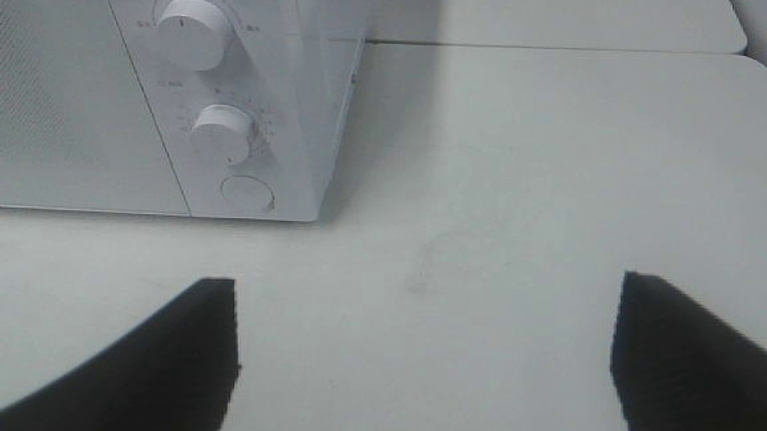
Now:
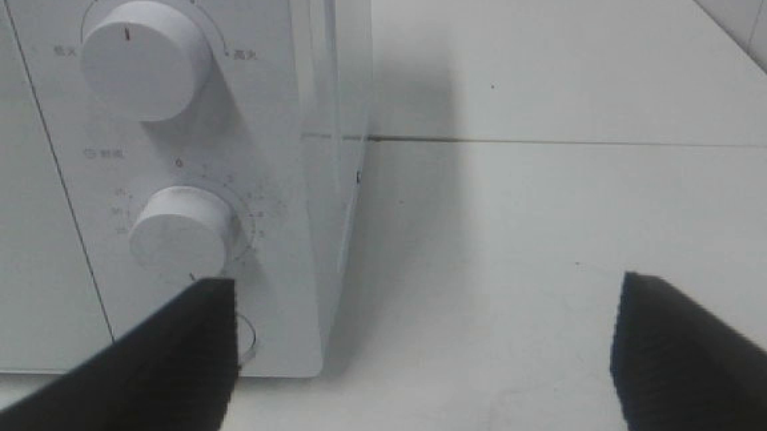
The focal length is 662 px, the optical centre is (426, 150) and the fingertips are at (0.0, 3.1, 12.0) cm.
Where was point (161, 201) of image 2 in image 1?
[208, 114]
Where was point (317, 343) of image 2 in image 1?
[313, 201]
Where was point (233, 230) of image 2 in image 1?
[253, 132]
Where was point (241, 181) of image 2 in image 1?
[256, 102]
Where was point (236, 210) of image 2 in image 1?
[255, 119]
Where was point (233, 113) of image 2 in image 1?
[249, 62]
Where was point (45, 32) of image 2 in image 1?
[131, 12]
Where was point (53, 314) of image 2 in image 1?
[143, 176]
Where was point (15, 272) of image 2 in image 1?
[117, 150]
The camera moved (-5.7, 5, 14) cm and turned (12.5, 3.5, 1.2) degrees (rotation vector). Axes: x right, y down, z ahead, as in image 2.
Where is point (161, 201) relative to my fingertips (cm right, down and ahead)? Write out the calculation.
Same point in image 1: (208, 114)
Lens distortion: small
Corrected for the turn = (208, 114) rotated by (-12.5, -3.5, -1.2) degrees = (160, 266)
Disparity in y = 266 - 201 = 65 px
Pixels from centre = 266 - 150 = 116 px
Depth = (focal length * move down - pixels from centre * move ahead) / disparity = (662 * 5 - 116 * 14) / 65 = (3310 - 1624) / 65 = 1686 / 65 = 25.9 cm
Right of the camera = (x - centre x) * depth / focal length = (161 - 426) * 25.9 / 662 = -10.4 cm
Down from the camera = (y - centre y) * depth / focal length = (201 - 150) * 25.9 / 662 = 2.0 cm
From the fingertips = (right, down, depth) - fingertips = (-10.4, 2.0, 25.9) - (0.0, 3.1, 12.0) = (-10.4, -1.1, 13.9) cm
Between the fingers? no
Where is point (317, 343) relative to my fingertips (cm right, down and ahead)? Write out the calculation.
Same point in image 1: (313, 201)
Lens distortion: small
Corrected for the turn = (313, 201) rotated by (-12.5, -3.5, -1.2) degrees = (268, 356)
Disparity in x = 268 - 317 = -49 px
Pixels from centre = 268 - 426 = -158 px
Depth = (focal length * move right - pixels from centre * move ahead) / disparity = (662 * (-5.7) - (-158) * 14) / (-49) = (-3773.4 - (-2212)) / (-49) = -1561.4 / (-49) = 31.9 cm
Right of the camera = (x - centre x) * depth / focal length = (317 - 426) * 31.9 / 662 = -5.3 cm
Down from the camera = (y - centre y) * depth / focal length = (343 - 150) * 31.9 / 662 = 9.3 cm
From the fingertips = (right, down, depth) - fingertips = (-5.3, 9.3, 31.9) - (0.0, 3.1, 12.0) = (-5.3, 6.2, 19.9) cm
Between the fingers? no
